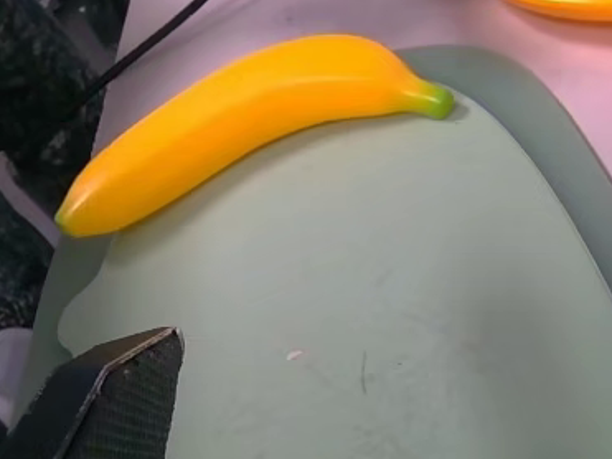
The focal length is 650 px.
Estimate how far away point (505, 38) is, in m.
0.274
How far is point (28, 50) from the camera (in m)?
0.714
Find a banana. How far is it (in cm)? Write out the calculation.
Pixel: (304, 83)
Edge pixels: (76, 179), (404, 65)
Size in pixels = sqrt((404 - 76)**2 + (179 - 65)**2) = 347 px
Actual size ~ 13.5 cm
Depth = focal length * actual size / size in pixels = 650 * 13.5 / 347 = 25.3 cm
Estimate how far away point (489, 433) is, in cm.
16.8
